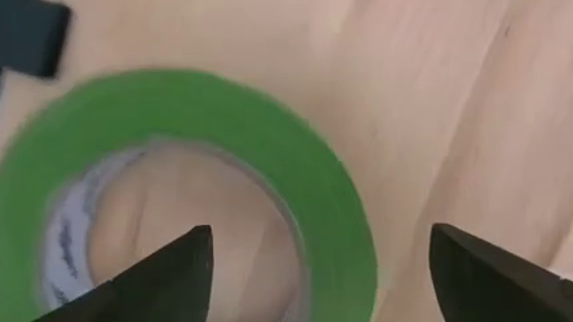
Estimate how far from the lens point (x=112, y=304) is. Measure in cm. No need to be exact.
It's 6 cm away.
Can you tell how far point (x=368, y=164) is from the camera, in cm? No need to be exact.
That's 14 cm.
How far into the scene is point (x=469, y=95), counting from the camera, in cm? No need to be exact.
14 cm or so.
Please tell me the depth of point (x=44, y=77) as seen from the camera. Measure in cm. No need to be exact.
Roughly 14 cm from the viewpoint.
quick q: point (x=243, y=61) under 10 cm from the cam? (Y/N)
N.
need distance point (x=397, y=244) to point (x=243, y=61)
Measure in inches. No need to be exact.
3 in or so.
